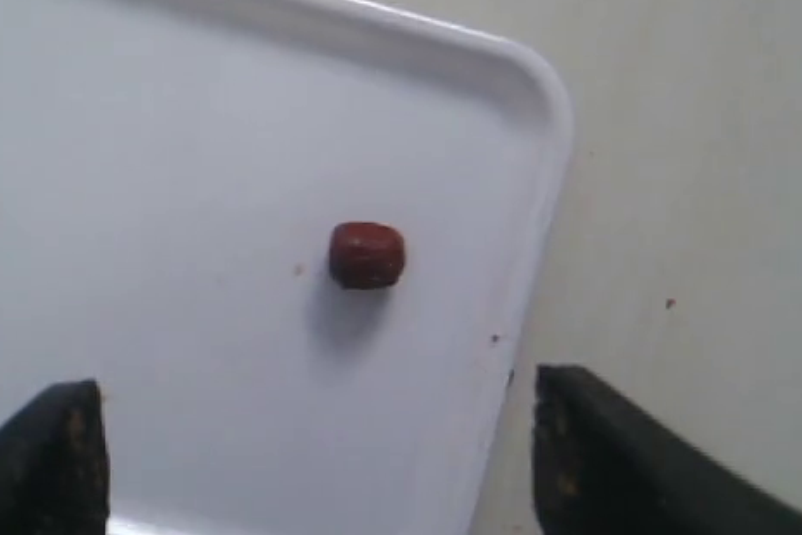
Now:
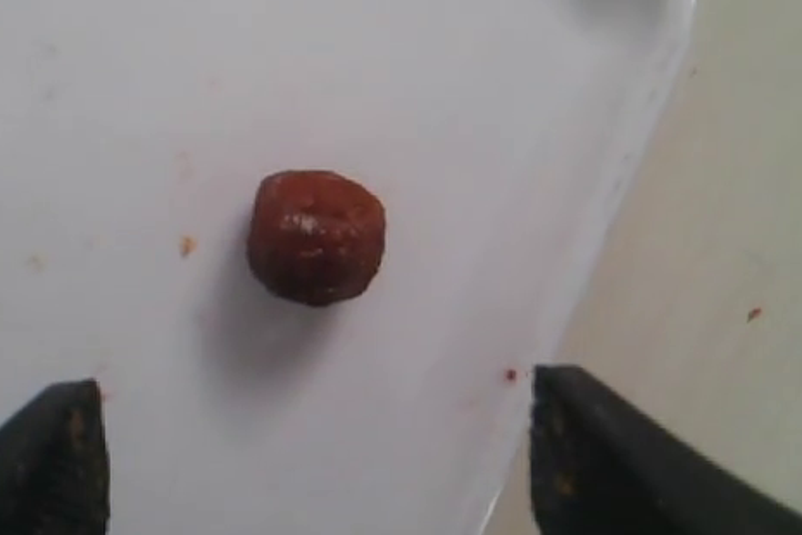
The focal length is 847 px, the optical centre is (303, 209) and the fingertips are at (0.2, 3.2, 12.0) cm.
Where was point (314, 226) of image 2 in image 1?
[360, 242]
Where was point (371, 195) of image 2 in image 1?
[396, 232]
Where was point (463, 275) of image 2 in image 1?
[460, 279]
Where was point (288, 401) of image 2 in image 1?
[360, 360]
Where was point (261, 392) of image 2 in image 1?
[344, 354]
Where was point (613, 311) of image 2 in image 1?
[562, 301]
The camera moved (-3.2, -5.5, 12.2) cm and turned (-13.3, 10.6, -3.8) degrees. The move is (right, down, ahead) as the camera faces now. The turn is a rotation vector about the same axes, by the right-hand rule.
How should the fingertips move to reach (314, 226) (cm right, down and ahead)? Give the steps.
Match in image 1: (360, 242)
Lens distortion: small
Corrected for the turn = (360, 242) rotated by (13.3, -10.6, 3.8) degrees = (206, 41)
Disparity in y = 41 − 226 = -185 px
Pixels from centre = 41 − 209 = -168 px
Depth = (focal length × move down − pixels from centre × move ahead) ÷ disparity = (847 × (-5.5) − (-168) × 12.2) ÷ (-185) = (-4658.5 − (-2049.6)) ÷ (-185) = -2608.9 ÷ (-185) = 14.1 cm
Right of the camera = (x − centre x) × depth ÷ focal length = (314 − 303) × 14.1 ÷ 847 = 0.2 cm
Down from the camera = (y − centre y) × depth ÷ focal length = (226 − 209) × 14.1 ÷ 847 = 0.3 cm
Offset = (right, down, depth) − fingertips = (0.2, 0.3, 14.1) − (0.2, 3.2, 12.0) = (0.0, -2.9, 2.1) cm
Is that point where the fingertips would close? no
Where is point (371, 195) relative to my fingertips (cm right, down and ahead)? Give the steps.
Match in image 1: (396, 232)
Lens distortion: small
Corrected for the turn = (396, 232) rotated by (13.3, -10.6, 3.8) degrees = (243, 34)
Disparity in y = 34 − 195 = -161 px
Pixels from centre = 34 − 209 = -175 px
Depth = (focal length × move down − pixels from centre × move ahead) ÷ disparity = (847 × (-5.5) − (-175) × 12.2) ÷ (-161) = (-4658.5 − (-2135)) ÷ (-161) = -2523.5 ÷ (-161) = 15.7 cm
Right of the camera = (x − centre x) × depth ÷ focal length = (371 − 303) × 15.7 ÷ 847 = 1.3 cm
Down from the camera = (y − centre y) × depth ÷ focal length = (195 − 209) × 15.7 ÷ 847 = -0.3 cm
Offset = (right, down, depth) − fingertips = (1.3, -0.3, 15.7) − (0.2, 3.2, 12.0) = (1.1, -3.5, 3.7) cm
Is that point where the fingertips would close? no
